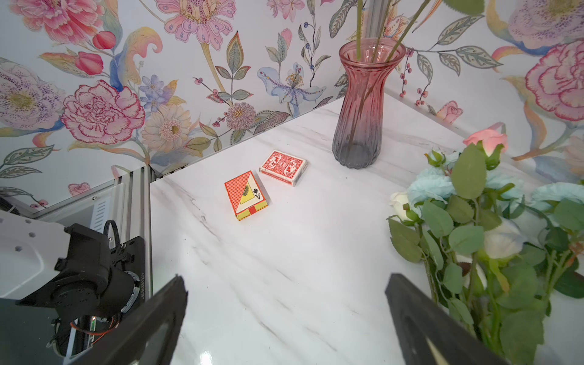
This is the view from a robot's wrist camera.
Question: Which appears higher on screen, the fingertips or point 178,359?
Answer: The fingertips

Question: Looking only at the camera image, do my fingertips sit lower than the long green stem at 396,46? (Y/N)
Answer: Y

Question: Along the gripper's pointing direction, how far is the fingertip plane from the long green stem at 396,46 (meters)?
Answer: Approximately 0.298 m

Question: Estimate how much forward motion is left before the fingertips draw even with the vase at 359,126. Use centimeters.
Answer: Approximately 31.6 cm

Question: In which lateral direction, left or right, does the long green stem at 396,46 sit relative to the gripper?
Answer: Right

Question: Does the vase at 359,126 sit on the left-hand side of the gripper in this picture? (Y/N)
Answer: N

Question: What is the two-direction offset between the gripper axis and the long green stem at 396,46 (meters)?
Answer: 0.167 m to the right, 0.113 m up

